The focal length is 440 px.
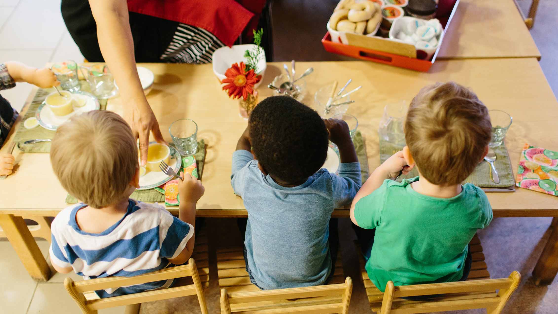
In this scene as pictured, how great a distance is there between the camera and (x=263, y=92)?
1.64m

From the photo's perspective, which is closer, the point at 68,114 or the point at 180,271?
the point at 180,271

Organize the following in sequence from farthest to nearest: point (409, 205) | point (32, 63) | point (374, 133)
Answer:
point (32, 63) → point (374, 133) → point (409, 205)

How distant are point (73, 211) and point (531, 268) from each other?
6.01 ft

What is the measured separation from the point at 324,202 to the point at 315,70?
29.5 inches

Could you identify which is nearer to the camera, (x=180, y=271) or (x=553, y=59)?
(x=180, y=271)

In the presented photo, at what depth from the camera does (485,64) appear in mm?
1719

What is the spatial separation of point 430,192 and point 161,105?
99 centimetres

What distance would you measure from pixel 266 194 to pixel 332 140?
1.12 feet

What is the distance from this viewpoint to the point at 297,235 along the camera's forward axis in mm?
1178

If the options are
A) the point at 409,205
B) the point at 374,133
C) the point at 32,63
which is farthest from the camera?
the point at 32,63

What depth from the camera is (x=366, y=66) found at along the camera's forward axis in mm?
1743

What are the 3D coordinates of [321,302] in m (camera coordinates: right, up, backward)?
(0.12, -0.41, -1.24)

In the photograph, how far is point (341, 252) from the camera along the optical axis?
1950 millimetres

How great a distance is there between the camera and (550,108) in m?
1.54

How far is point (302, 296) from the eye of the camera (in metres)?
1.09

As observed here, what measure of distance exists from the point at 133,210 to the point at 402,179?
80cm

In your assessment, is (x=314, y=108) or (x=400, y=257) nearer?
(x=400, y=257)

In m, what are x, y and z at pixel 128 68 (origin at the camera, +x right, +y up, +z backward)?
(-0.51, 0.30, -1.48)

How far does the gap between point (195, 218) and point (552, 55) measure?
2665 millimetres

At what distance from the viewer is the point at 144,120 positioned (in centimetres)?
141

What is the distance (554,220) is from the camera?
6.56 ft

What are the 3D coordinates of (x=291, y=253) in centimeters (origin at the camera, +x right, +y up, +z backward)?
(3, -27, -122)
